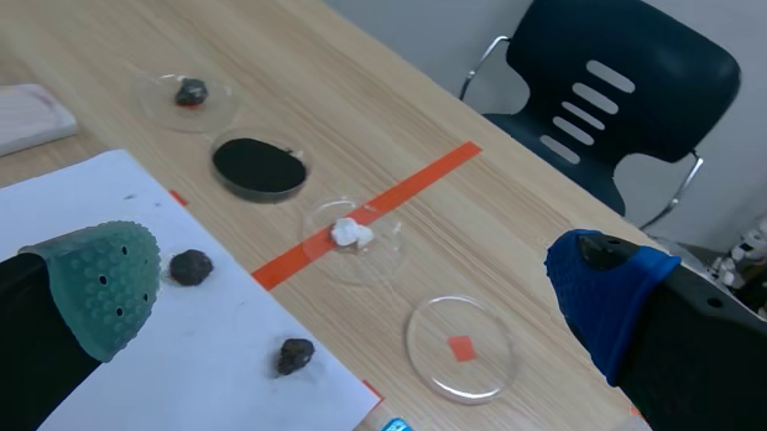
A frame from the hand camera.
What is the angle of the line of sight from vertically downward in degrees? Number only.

46

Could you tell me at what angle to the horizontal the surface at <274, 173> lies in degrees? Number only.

4

